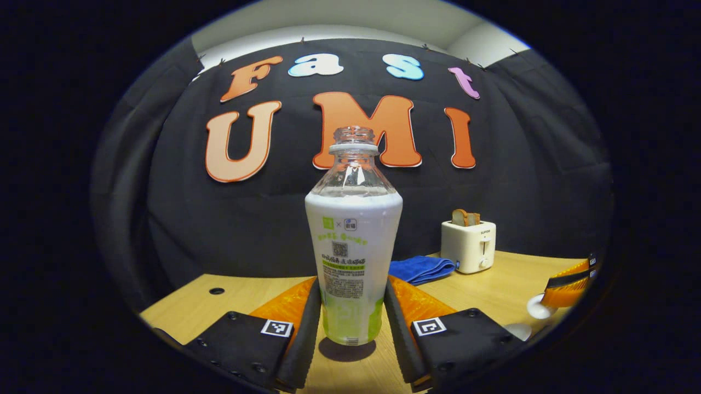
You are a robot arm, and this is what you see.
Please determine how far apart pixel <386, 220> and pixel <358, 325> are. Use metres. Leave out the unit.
0.105
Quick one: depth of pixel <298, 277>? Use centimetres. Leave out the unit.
47.9
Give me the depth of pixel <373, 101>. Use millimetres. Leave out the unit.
496
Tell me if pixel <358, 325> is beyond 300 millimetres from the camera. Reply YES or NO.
NO
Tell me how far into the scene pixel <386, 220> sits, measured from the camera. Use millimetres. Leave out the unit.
87
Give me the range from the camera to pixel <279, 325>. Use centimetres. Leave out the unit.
6.0
